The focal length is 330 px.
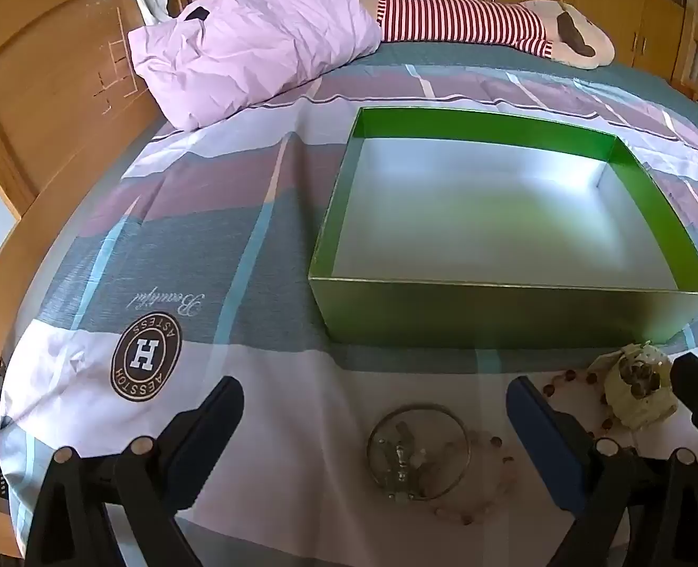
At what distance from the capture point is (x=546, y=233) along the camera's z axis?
24.6 cm

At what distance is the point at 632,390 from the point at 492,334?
10.1cm

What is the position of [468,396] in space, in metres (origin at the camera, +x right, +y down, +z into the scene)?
(0.072, 0.069, 0.179)

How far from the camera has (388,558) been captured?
12.8 cm

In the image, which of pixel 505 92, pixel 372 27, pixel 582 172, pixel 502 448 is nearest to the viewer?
pixel 502 448

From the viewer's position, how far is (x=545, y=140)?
0.254m

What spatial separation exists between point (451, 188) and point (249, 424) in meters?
0.266

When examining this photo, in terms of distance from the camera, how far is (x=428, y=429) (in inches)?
6.78

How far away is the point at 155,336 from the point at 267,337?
0.346 feet

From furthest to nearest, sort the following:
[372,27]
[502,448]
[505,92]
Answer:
[372,27]
[505,92]
[502,448]

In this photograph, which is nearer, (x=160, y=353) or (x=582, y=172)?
(x=160, y=353)

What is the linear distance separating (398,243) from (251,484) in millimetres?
206

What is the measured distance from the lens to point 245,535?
140 mm

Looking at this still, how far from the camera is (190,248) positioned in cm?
29.3

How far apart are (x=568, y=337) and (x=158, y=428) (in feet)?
0.945

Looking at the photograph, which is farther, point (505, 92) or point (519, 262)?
point (505, 92)

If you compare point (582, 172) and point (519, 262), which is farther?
point (582, 172)

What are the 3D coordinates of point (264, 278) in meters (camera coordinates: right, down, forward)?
(-0.068, -0.004, 0.256)

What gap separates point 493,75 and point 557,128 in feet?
1.227

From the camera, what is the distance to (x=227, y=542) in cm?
13.7

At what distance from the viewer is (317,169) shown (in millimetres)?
340

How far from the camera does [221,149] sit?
40.5 centimetres

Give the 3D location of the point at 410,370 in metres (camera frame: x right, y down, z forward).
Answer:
(0.038, 0.054, 0.196)
